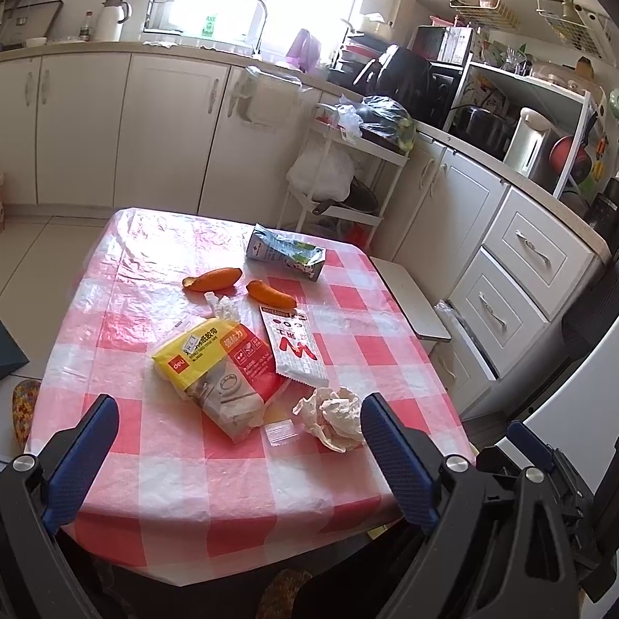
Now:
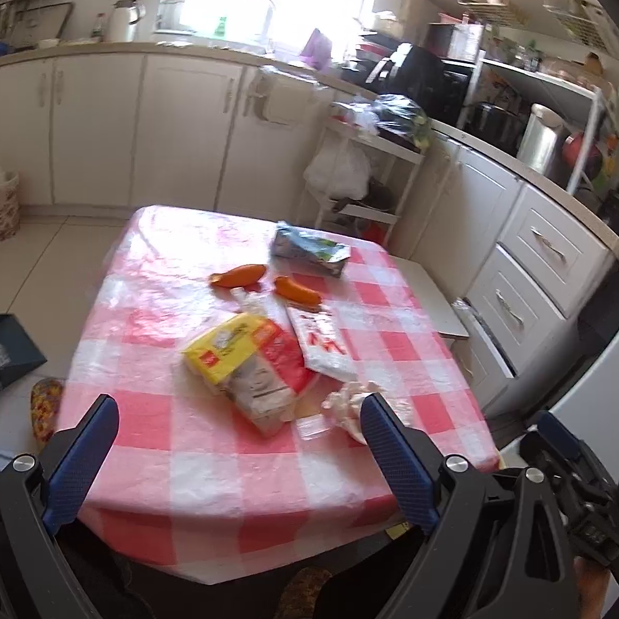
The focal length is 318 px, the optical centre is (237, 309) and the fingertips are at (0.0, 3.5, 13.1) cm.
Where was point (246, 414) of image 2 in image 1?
[214, 420]
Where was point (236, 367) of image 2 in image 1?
[205, 372]
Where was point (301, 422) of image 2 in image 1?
[270, 427]
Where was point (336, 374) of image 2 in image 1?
[307, 380]
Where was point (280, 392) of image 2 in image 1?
[248, 398]
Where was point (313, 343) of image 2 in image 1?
[284, 349]
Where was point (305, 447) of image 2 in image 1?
[274, 453]
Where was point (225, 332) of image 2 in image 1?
[195, 337]
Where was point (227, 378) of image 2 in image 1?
[196, 384]
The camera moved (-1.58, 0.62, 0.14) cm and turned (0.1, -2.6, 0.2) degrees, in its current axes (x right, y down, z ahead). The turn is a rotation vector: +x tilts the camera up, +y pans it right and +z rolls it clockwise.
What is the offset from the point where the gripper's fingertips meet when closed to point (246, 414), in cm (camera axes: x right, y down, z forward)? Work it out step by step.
Match in image 1: (214, 420)
Lens distortion: too large to triangulate
Depth by eye ≈ 27.1 cm
Right of the camera ≈ 0.8 cm
Down from the camera ≈ 9.3 cm
From the fingertips = (right, down, depth) − fingertips = (0.8, 9.3, 27.1) − (0.0, 3.5, 13.1) = (0.8, 5.8, 14.0) cm
If I closed now, would that point be between the fingertips? no
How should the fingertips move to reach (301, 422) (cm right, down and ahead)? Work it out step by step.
Match in image 1: (270, 427)
Lens distortion: too large to triangulate
Depth by eye ≈ 28.7 cm
Right of the camera ≈ 6.2 cm
Down from the camera ≈ 10.8 cm
From the fingertips = (right, down, depth) − fingertips = (6.2, 10.8, 28.7) − (0.0, 3.5, 13.1) = (6.2, 7.3, 15.6) cm
If I closed now, would that point be between the fingertips? no
